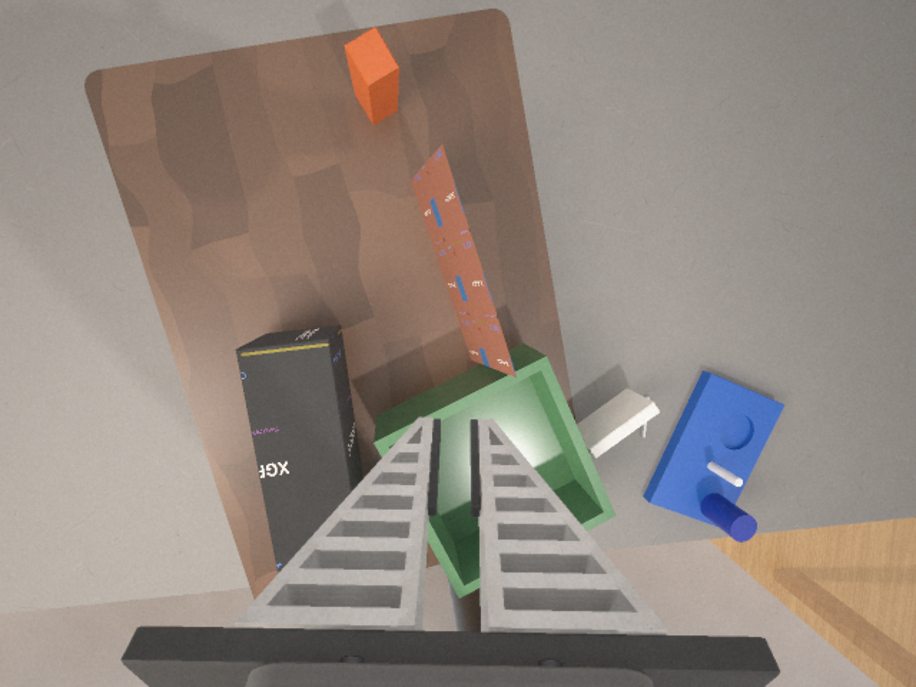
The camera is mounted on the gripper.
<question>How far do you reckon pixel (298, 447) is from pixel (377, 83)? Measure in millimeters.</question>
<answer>218 millimetres</answer>
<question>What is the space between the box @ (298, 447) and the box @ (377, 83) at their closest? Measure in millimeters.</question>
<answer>144 millimetres</answer>
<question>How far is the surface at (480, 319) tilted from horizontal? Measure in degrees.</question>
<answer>80°</answer>
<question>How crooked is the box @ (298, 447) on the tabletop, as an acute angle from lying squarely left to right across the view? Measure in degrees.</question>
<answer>84°</answer>
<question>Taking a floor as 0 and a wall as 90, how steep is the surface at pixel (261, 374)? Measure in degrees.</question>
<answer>0°</answer>
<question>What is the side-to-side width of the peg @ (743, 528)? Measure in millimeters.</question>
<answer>23 millimetres</answer>
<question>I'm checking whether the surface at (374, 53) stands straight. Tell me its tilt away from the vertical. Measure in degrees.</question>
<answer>90°</answer>
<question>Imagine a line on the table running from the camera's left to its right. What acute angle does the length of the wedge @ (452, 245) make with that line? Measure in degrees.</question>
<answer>71°</answer>
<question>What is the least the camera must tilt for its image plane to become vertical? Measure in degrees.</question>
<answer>78°</answer>
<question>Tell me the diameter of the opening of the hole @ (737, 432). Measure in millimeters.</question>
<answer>32 millimetres</answer>
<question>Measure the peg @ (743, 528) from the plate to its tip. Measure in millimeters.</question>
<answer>37 millimetres</answer>
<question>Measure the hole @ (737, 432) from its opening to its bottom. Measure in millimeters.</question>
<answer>5 millimetres</answer>
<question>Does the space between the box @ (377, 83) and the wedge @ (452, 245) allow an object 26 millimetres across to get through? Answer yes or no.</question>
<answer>Yes</answer>
